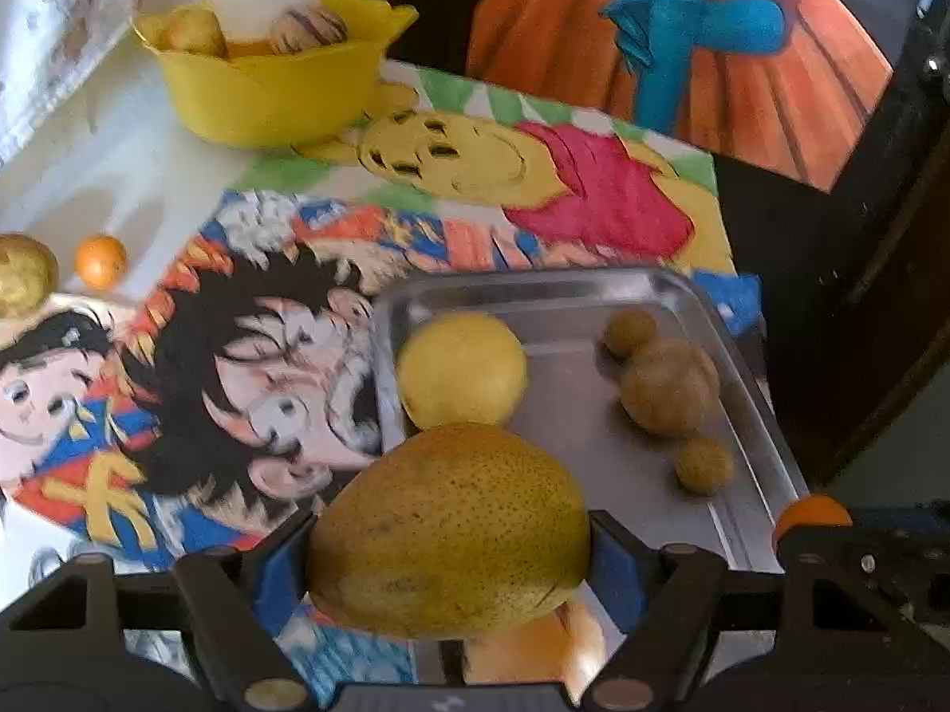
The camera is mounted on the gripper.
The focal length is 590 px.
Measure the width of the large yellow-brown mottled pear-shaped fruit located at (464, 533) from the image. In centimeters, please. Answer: 6.2 centimeters
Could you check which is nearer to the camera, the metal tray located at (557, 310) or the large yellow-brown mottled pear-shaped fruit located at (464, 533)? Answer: the large yellow-brown mottled pear-shaped fruit
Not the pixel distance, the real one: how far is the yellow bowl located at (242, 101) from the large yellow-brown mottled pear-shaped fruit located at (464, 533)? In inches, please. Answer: 14.4 inches
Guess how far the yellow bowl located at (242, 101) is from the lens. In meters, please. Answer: 0.364 meters
